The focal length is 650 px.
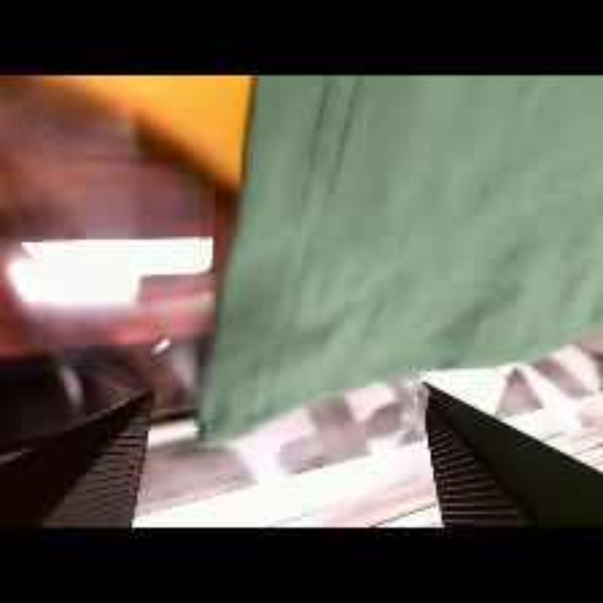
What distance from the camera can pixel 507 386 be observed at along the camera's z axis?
339 millimetres

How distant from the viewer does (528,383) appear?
1.139ft

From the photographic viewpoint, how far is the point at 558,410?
1.249 feet
